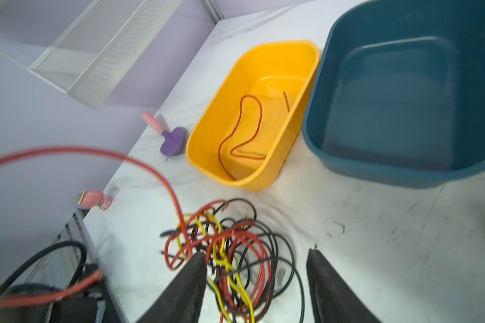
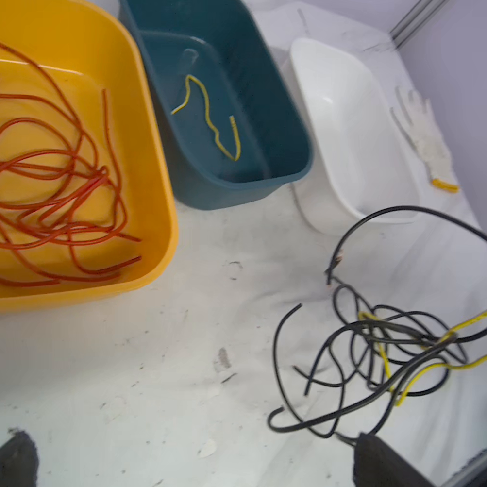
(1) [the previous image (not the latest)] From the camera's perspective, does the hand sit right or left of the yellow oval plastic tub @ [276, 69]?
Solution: left
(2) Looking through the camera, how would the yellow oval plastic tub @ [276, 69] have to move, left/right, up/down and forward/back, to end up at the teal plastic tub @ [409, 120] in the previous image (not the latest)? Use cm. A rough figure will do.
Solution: 15 right; 12 down; 12 back
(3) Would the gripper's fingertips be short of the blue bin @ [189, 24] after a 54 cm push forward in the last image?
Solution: no
